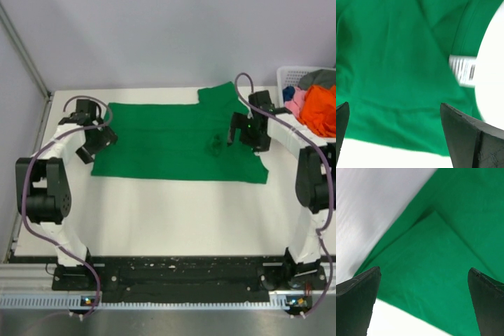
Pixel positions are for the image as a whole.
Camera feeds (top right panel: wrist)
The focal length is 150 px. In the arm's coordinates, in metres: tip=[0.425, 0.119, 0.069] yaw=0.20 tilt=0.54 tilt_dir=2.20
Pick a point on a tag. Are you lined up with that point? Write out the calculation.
Tag: at (462, 70)
Spot straight below the gripper: (404, 86)
Gap right in the picture ~ 0.066 m
Gap up in the picture ~ 0.027 m
Picture right, in the arm's axes = (cos(yaw), sin(yaw)) = (cos(0.20), sin(0.20)) = (0.980, 0.199)
Picture up, in the arm's axes = (-sin(yaw), cos(yaw)) = (-0.199, 0.980)
Move = gap right * picture right + gap up * picture up = 0.066 * (0.980, 0.199) + 0.027 * (-0.199, 0.980) = (0.059, 0.040) m
Target = tip + move = (0.425, 0.119) + (0.059, 0.040) = (0.484, 0.159) m
Length of the move = sqrt(0.059**2 + 0.040**2) = 0.071 m
Lined up (within 0.02 m)? 0.071 >= 0.02, so no
